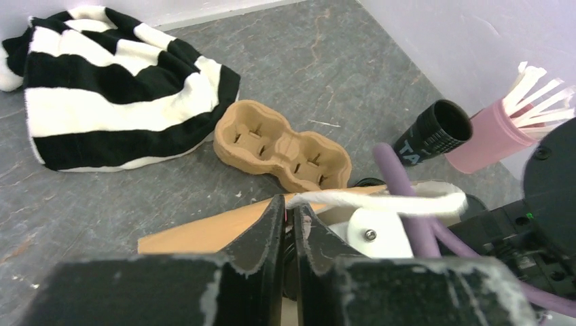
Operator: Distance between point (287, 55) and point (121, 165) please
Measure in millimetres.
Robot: 403
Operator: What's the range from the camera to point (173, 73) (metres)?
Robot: 0.448
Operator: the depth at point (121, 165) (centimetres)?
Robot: 40.2
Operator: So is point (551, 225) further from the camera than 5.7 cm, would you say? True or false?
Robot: true
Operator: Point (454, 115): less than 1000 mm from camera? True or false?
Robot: true
